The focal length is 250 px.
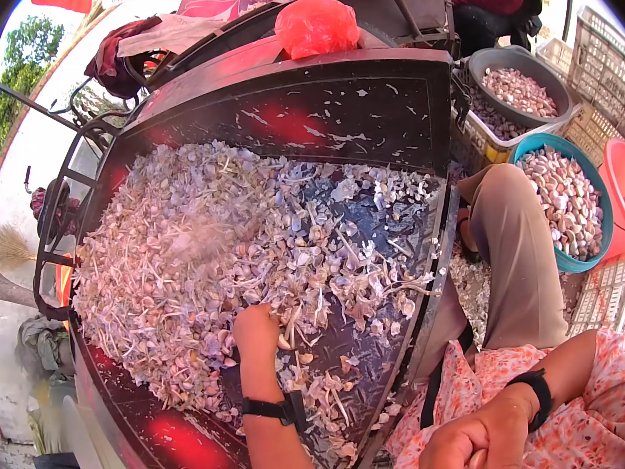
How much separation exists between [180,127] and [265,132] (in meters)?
0.225

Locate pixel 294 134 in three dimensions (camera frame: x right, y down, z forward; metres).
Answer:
(-0.031, -0.171, 0.405)

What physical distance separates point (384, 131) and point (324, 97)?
9.5 centimetres

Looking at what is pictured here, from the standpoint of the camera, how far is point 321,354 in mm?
392

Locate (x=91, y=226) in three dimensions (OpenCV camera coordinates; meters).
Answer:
(-0.706, -0.040, 0.569)

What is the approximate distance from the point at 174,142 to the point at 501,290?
790 millimetres

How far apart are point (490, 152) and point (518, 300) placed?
1.500 ft

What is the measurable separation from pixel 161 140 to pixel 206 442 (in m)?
0.733

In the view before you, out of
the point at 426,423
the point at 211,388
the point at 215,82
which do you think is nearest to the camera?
the point at 426,423

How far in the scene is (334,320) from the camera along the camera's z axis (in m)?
0.398

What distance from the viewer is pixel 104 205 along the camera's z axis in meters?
0.607

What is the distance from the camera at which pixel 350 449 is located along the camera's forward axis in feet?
0.982

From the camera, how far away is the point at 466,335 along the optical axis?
0.399 meters

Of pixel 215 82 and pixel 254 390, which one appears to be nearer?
pixel 254 390

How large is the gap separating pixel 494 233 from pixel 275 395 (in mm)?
413

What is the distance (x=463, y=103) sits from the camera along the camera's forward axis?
0.218 m

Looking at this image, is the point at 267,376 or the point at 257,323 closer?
the point at 267,376

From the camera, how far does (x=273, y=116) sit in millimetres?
360

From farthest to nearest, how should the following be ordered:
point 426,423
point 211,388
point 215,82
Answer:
point 211,388, point 215,82, point 426,423

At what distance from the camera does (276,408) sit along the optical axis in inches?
10.57

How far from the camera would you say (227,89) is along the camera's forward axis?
1.038ft

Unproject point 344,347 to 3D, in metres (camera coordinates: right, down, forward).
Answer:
(0.053, 0.183, 0.376)
